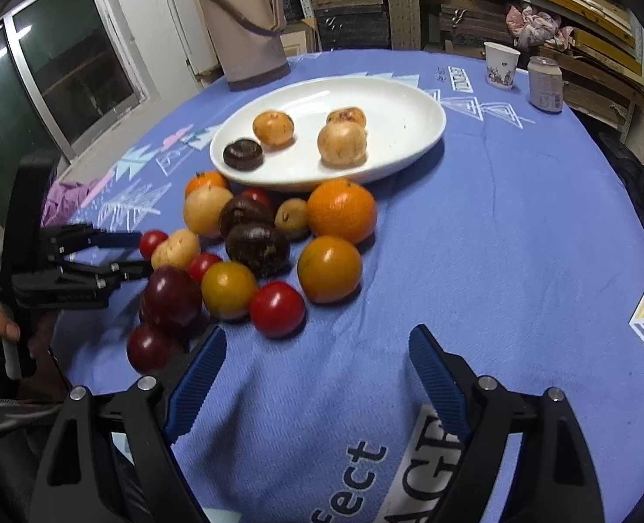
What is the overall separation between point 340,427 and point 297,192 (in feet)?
0.594

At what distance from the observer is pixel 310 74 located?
46.9cm

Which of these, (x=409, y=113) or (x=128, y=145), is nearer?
(x=409, y=113)

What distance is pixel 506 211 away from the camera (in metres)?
0.178

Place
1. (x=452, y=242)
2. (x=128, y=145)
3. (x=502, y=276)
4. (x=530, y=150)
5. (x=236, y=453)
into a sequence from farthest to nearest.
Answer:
(x=128, y=145)
(x=530, y=150)
(x=452, y=242)
(x=502, y=276)
(x=236, y=453)

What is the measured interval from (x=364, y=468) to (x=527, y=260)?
16.9 cm

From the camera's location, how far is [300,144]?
10.70 inches

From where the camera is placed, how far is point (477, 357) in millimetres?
125

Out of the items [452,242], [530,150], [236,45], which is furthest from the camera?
[236,45]

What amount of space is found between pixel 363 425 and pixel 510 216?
185 mm

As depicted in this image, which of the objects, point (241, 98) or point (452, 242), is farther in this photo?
point (241, 98)

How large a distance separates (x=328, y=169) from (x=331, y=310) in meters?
0.135

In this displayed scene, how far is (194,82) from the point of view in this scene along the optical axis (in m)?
1.236

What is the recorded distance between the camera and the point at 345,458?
4.25 inches

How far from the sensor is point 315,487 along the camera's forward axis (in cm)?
9.9

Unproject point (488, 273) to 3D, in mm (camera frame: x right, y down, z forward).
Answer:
(110, 8, 153)

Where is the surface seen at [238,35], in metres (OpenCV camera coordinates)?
(-0.171, -0.473, 0.391)

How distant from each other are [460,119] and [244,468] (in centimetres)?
39.7

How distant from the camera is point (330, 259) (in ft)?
0.479

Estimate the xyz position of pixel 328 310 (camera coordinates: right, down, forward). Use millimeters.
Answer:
(4, 30, 162)

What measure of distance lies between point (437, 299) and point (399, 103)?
0.260 m

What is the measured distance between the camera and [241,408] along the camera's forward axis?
0.132 m

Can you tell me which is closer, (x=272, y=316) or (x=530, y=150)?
(x=272, y=316)
